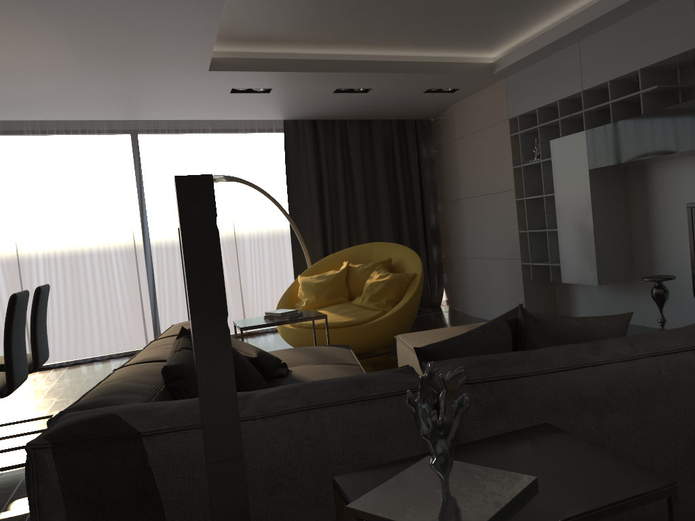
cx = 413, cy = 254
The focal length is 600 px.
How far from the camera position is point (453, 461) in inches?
53.9

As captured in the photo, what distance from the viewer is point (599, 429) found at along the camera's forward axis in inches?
69.4

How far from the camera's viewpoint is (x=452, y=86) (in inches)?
238

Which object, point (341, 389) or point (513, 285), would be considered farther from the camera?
point (513, 285)

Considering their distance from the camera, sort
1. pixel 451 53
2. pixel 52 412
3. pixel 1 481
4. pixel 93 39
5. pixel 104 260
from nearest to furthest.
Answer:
pixel 1 481 < pixel 93 39 < pixel 52 412 < pixel 451 53 < pixel 104 260

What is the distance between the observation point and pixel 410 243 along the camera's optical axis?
784 centimetres

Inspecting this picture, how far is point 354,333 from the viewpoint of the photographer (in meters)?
5.08

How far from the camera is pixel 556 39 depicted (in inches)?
187

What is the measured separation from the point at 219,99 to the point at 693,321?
180 inches

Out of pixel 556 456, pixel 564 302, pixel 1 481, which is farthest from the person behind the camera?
pixel 564 302

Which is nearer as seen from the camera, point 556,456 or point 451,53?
point 556,456

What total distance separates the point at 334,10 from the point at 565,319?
9.98 feet

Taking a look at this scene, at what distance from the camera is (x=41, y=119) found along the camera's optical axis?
5.78 m

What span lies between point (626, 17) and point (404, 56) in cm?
199

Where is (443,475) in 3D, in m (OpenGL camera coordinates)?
(0.06, -0.45, -1.22)

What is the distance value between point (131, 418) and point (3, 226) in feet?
18.7

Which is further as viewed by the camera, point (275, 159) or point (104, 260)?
point (275, 159)

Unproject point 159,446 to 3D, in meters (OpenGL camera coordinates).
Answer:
(-0.65, -0.49, -1.53)

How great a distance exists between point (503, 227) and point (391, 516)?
5.22m

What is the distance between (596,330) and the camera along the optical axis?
214cm

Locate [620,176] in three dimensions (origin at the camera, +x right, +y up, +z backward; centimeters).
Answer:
(175, 66, -502)

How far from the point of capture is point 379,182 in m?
7.60

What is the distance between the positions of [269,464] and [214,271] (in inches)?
25.0
